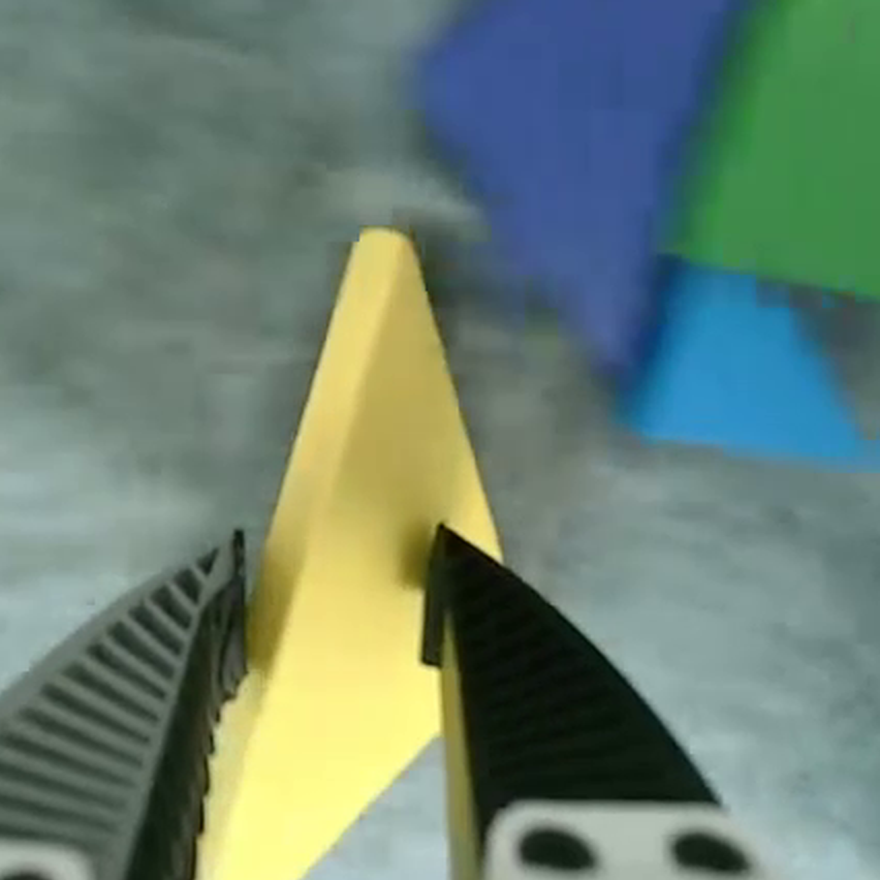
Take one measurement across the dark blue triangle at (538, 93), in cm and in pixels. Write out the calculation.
Actual size ≈ 3.3 cm
Opposite edges: (424, 58), (685, 139)
Size in pixels = √((685 - 424)² + (139 - 58)²) = 273 px
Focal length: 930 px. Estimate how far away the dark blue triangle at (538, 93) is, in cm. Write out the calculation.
Depth = focal length × actual size / size in pixels = 930 × 3.3 / 273 = 11.2 cm
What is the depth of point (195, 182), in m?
0.109
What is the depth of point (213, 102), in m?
0.105
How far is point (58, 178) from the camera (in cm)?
10.7
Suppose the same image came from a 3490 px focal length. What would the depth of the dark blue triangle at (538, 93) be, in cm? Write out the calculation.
Depth = focal length × actual size / size in pixels = 3490 × 3.3 / 273 = 42.2 cm
